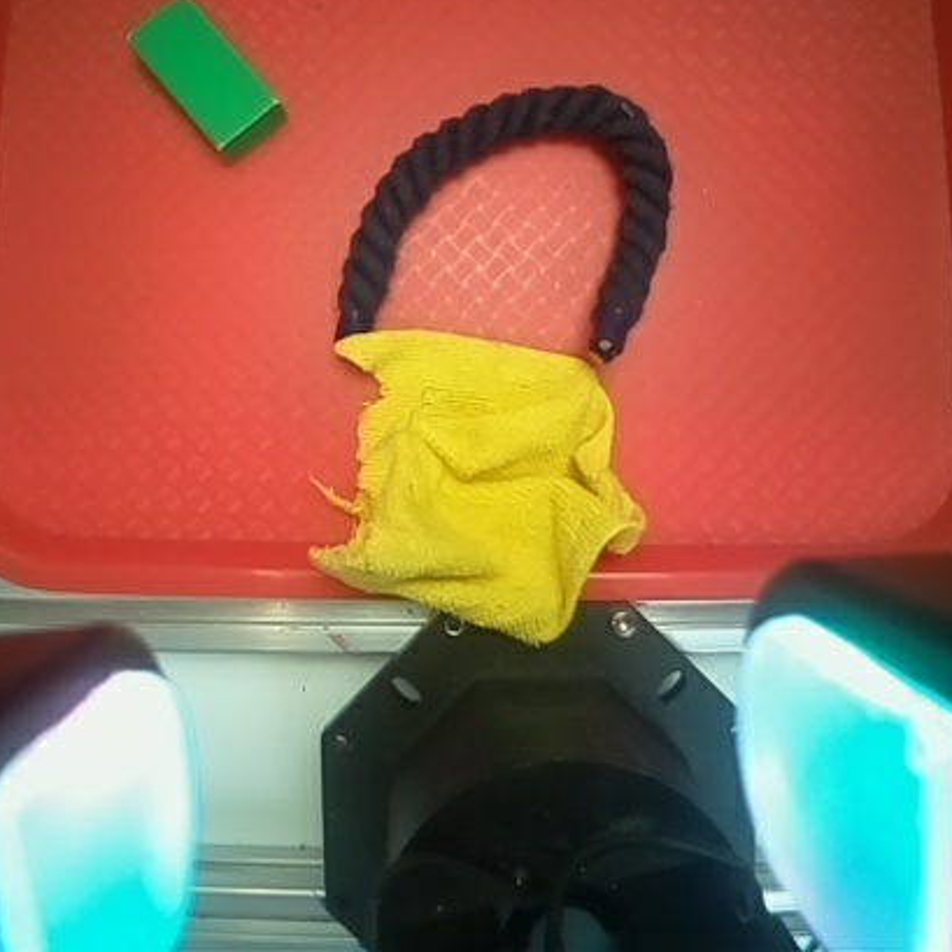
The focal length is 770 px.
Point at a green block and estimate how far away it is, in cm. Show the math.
Location: (205, 73)
Opposite edges: (152, 14), (259, 139)
Span in pixels = √((259 − 152)² + (139 − 14)²) = 165 px
True span ≈ 6.3 cm
Distance = focal length × true span ÷ span in pixels = 770 × 6.3 ÷ 165 = 29.4 cm
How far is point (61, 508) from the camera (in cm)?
28.1
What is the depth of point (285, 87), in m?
0.289
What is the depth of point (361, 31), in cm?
29.1
